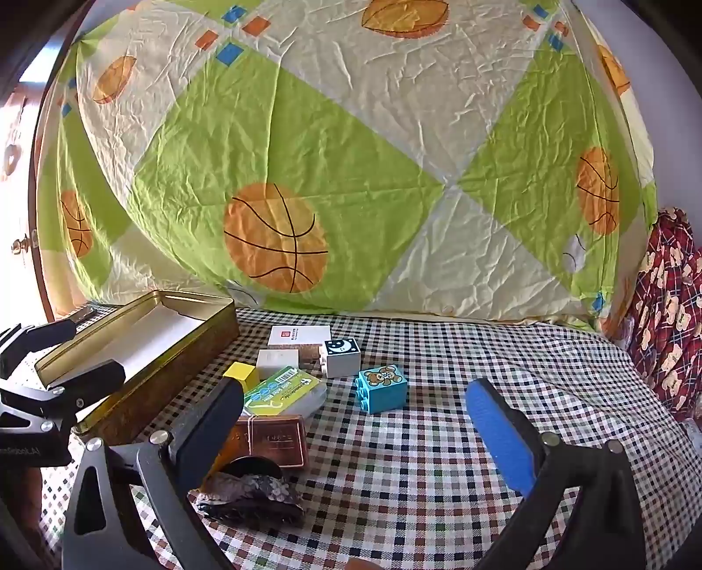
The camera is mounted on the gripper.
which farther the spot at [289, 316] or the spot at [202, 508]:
the spot at [289, 316]
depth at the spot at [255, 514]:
12 centimeters
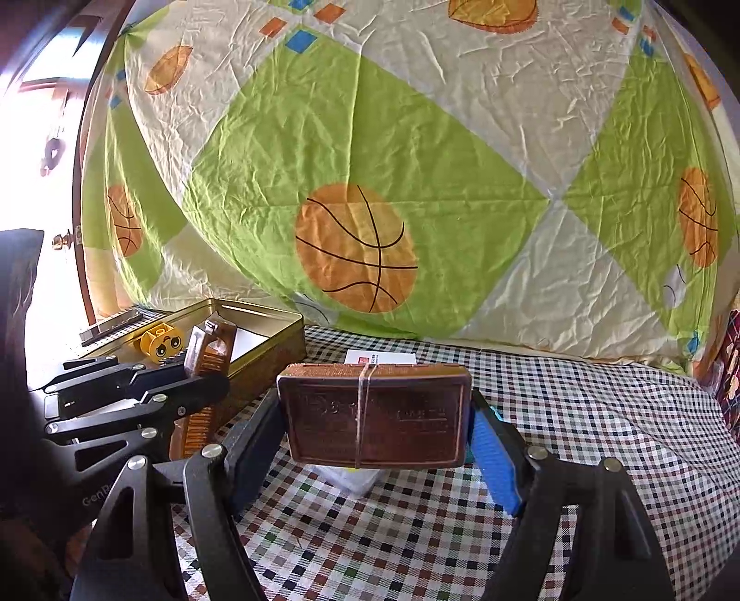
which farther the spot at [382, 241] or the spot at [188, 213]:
the spot at [188, 213]
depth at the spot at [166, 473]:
6 centimeters
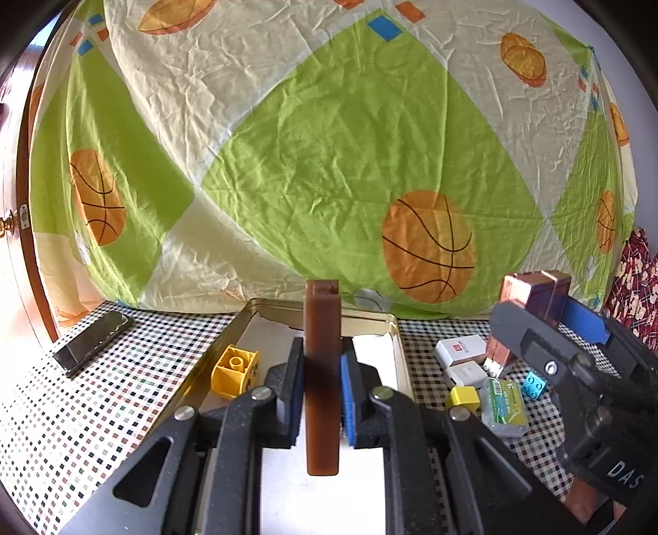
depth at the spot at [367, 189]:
28 centimeters
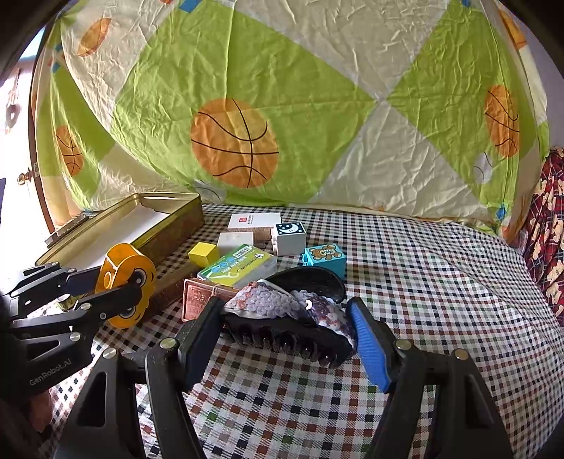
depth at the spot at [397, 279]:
24 centimeters
